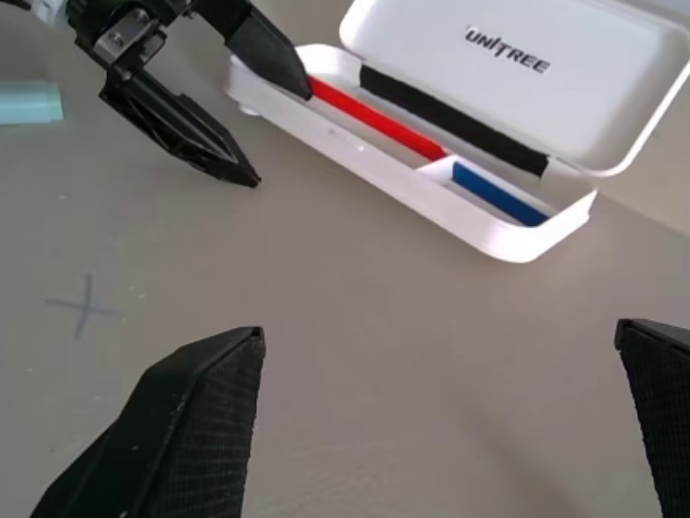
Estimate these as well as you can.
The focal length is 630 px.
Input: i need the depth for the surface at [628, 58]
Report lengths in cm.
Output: 32.2 cm
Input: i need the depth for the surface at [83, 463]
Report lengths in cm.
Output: 6.6 cm
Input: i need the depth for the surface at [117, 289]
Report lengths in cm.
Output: 24.9 cm
